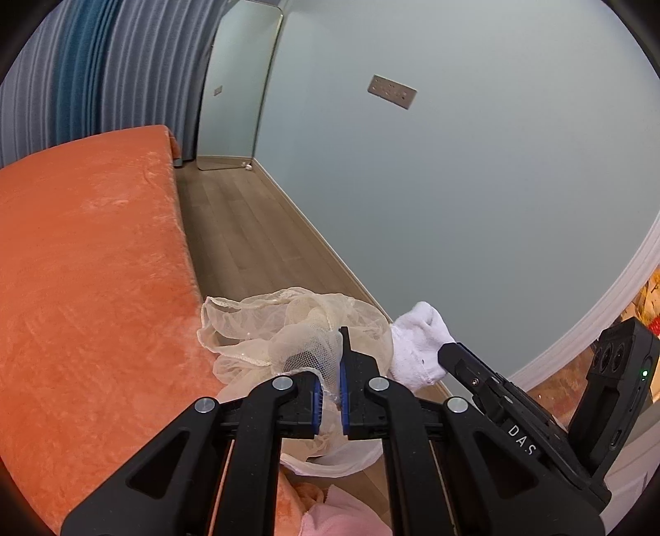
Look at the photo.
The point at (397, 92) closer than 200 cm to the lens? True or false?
True.
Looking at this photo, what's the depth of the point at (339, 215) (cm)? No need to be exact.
127
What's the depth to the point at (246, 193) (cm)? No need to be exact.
164
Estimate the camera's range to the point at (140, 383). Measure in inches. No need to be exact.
11
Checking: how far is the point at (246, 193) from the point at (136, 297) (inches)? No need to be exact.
56
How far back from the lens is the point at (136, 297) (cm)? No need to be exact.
37
